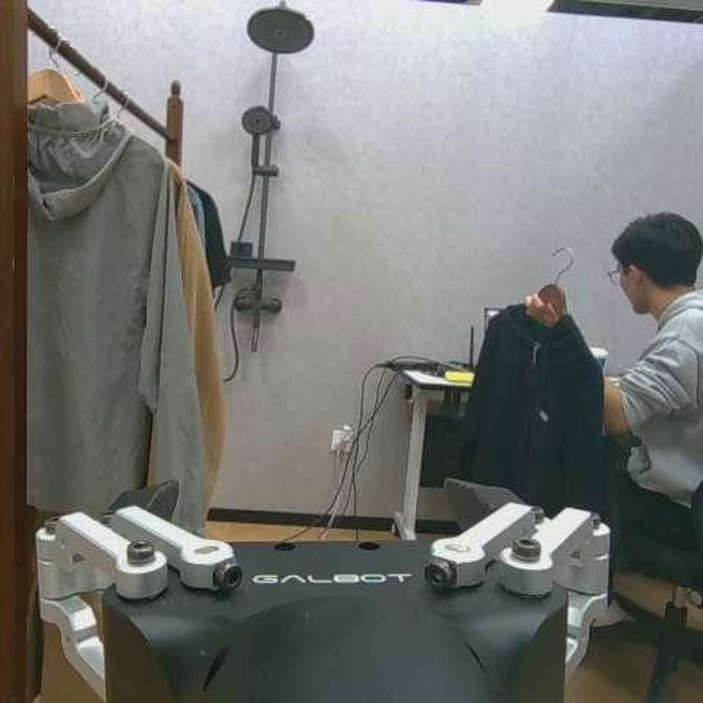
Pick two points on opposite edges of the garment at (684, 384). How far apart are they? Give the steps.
Real span ≈ 51.1 cm
Opposite edges: (684, 296), (684, 504)
Apparent span = 504 − 296 = 208 px
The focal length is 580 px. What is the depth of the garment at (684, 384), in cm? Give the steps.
Depth = focal length × real span ÷ apparent span = 580 × 51.1 ÷ 208 = 142.5 cm
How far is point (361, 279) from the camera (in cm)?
236.6
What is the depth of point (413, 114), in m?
2.293
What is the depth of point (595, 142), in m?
2.320
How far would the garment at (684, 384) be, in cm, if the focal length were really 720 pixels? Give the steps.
Depth = focal length × real span ÷ apparent span = 720 × 51.1 ÷ 208 = 176.9 cm
